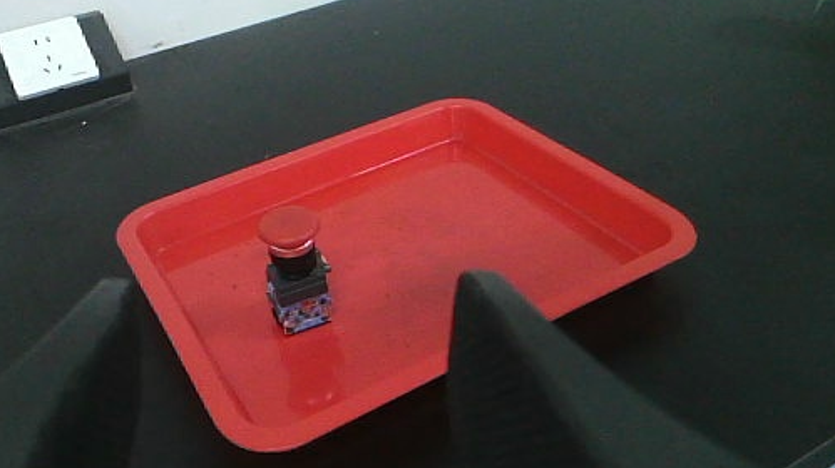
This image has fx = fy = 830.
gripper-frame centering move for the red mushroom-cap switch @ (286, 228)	left: 0.3 centimetres and down: 17.3 centimetres
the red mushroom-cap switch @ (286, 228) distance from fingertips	38.5 centimetres
